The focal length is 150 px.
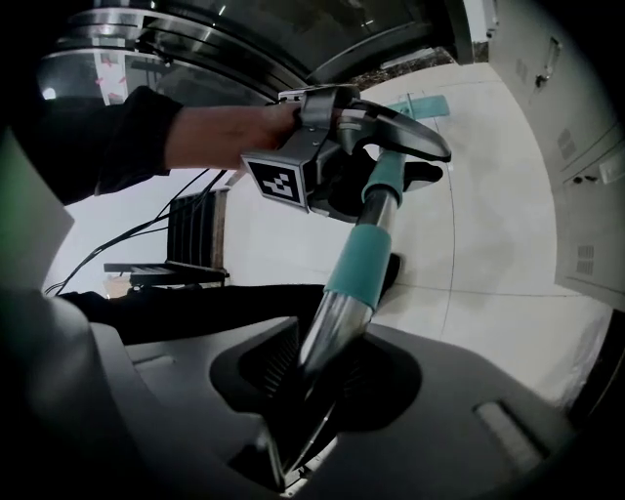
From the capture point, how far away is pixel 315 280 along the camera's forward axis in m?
0.775

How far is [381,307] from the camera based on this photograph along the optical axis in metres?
0.516

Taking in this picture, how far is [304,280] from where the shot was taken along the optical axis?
0.837 meters
